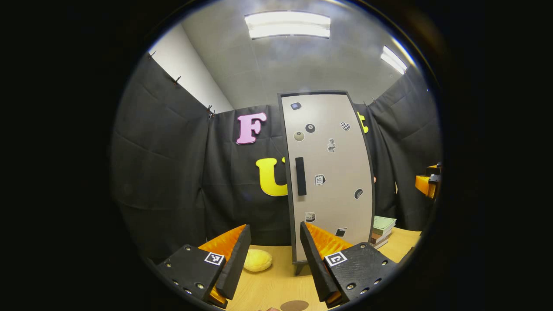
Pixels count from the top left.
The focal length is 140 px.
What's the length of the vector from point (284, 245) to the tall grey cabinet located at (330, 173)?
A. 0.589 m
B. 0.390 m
A
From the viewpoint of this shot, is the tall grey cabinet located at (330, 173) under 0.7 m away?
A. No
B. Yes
B
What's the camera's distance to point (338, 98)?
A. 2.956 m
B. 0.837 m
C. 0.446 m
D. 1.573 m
C
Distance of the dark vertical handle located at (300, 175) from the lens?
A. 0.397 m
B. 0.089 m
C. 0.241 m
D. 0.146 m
A
